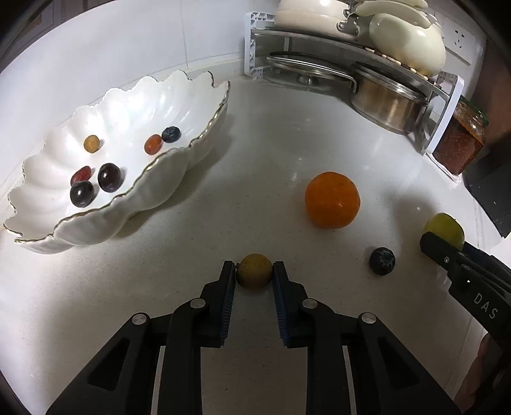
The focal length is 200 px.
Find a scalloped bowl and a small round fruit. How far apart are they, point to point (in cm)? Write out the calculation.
Scalloped bowl: at (89, 223), depth ~ 8.0 cm
Small round fruit: at (254, 268), depth ~ 11.0 cm
Gap across the image ~ 9.4 cm
Depth gap = 11.0 - 8.0 = 3.0 cm
Total distance = sqrt(gap across the image**2 + depth gap**2) = sqrt(9.4**2 + 3.0**2) = 9.9 cm
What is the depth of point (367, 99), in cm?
25.3
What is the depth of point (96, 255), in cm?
12.7
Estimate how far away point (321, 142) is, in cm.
22.0
